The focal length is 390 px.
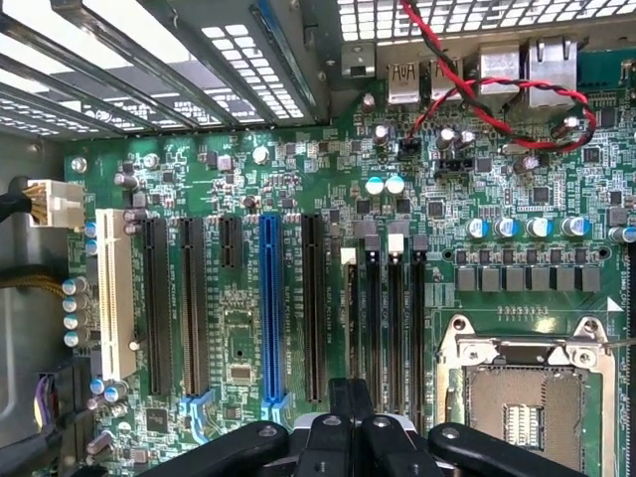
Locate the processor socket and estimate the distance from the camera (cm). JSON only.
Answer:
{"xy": [517, 398], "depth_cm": 17.9}

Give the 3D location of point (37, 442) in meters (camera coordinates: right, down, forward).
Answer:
(-0.112, 0.080, 0.155)

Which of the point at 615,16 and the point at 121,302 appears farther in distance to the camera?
the point at 121,302

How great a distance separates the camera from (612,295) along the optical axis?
0.172 m

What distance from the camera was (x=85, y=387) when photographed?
0.205 metres

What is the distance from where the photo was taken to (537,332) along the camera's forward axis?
17.8cm

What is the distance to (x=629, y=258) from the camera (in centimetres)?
17.0

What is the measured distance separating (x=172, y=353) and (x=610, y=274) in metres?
0.213

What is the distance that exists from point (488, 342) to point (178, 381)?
0.513 ft

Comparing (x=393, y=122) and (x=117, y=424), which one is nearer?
(x=393, y=122)

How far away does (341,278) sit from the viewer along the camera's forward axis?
0.190 m

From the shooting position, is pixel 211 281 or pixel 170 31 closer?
pixel 170 31

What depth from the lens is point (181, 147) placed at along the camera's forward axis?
200mm

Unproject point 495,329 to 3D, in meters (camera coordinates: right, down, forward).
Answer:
(0.083, 0.040, 0.181)

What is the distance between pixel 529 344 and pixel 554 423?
0.135 ft

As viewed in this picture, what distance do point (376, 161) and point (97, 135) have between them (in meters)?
0.144

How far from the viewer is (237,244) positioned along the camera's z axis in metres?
0.192

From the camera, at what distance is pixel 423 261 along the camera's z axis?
0.584ft
